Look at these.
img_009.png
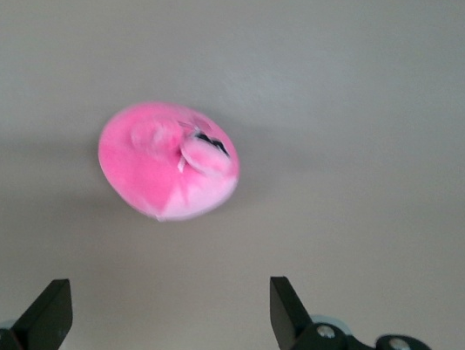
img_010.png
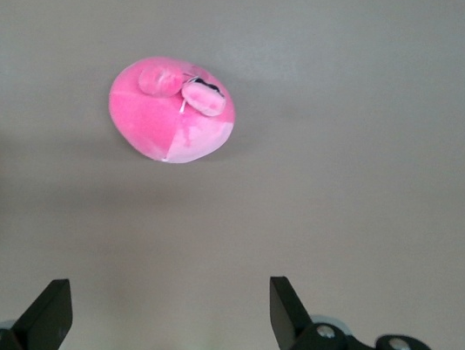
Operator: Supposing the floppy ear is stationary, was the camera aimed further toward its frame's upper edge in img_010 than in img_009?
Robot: no
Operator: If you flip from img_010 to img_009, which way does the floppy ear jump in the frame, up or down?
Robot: down
